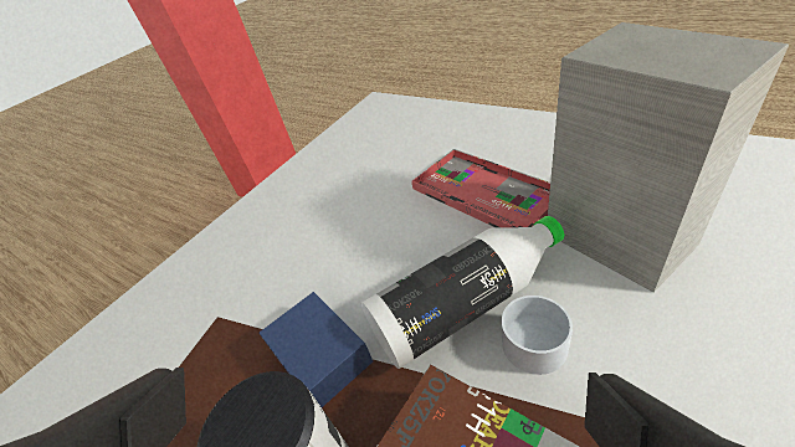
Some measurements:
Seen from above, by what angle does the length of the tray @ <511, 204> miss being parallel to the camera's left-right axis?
45°
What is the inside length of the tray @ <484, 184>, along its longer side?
17.4 cm
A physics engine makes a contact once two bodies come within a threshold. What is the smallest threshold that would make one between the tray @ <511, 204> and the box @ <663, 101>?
1.3 cm
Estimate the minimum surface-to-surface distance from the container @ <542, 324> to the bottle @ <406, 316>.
1.1 cm
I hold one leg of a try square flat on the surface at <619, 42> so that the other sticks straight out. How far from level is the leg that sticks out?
90°
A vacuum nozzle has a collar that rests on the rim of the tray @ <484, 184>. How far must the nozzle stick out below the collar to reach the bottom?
1.2 cm
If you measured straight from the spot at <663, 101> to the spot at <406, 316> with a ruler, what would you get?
25.0 cm
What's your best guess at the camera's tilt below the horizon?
42°
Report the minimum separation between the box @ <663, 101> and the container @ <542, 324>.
9.3 cm
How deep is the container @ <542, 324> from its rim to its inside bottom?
2.8 cm
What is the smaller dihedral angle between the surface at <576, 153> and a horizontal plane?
90°
